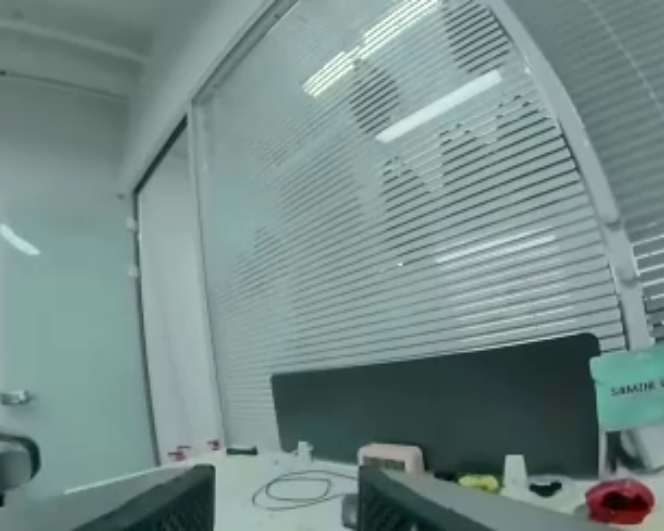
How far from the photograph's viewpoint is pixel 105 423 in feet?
5.08

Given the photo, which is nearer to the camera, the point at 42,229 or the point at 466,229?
the point at 466,229

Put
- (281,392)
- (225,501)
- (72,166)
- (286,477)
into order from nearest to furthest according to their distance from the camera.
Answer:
(225,501), (286,477), (281,392), (72,166)

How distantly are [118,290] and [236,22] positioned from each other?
169.1 centimetres

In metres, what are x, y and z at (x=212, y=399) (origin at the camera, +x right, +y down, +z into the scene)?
(-0.455, 0.516, 1.139)

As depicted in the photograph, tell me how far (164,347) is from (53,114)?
199.0 cm

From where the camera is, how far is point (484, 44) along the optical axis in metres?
0.68

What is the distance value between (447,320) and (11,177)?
2.61 m

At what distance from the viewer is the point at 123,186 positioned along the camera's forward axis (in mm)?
2067

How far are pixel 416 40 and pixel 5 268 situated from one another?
234.0 cm

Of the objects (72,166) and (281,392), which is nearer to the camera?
(281,392)

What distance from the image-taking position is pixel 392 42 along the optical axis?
2.749ft

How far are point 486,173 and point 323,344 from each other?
57.7 cm

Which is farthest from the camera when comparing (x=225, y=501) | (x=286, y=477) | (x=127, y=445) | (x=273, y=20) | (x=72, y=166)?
(x=72, y=166)

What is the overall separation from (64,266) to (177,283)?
31.13 inches

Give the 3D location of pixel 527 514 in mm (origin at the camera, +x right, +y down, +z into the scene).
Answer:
(54, 61, 66)

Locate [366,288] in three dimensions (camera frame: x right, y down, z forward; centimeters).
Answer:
(8.7, 5.6, 82.3)

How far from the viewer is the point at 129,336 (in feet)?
5.95

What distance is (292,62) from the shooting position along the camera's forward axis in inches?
43.03

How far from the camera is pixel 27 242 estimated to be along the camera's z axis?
154.4 cm

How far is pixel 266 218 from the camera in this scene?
43.15 inches

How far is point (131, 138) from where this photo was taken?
6.889ft

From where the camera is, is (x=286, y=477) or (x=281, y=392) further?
(x=281, y=392)
